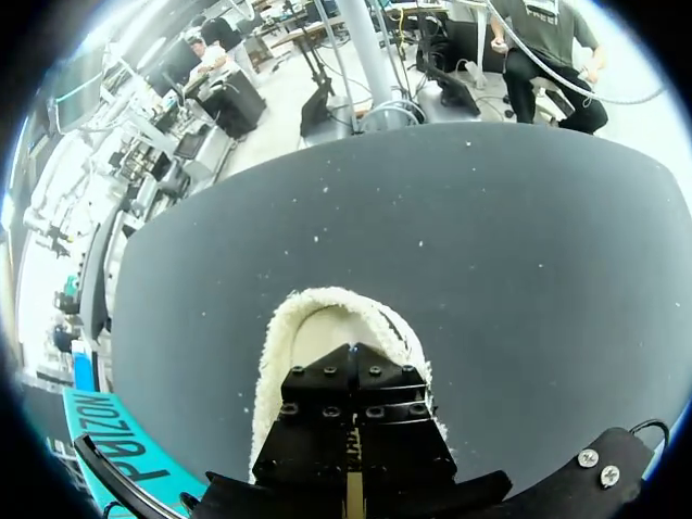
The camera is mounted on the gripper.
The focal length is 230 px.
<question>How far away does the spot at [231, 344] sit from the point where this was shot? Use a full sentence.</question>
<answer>The range from the camera to the spot at [231, 344] is 16.0 centimeters.</answer>
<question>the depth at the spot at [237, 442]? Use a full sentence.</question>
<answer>In this image, the depth of the spot at [237, 442] is roughly 13.0 centimeters.</answer>
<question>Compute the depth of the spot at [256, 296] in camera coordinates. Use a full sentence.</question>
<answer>Seen from the camera, the spot at [256, 296] lies at a depth of 16.6 centimeters.</answer>
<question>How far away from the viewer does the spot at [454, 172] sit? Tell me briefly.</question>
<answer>The spot at [454, 172] is at a depth of 14.7 centimeters.</answer>
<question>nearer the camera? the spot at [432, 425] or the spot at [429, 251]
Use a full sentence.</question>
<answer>Comparing how far the spot at [432, 425] and the spot at [429, 251] are from the camera, the nearer is the spot at [432, 425].</answer>
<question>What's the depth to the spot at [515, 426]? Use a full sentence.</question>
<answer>Seen from the camera, the spot at [515, 426] lies at a depth of 8.0 centimeters.</answer>
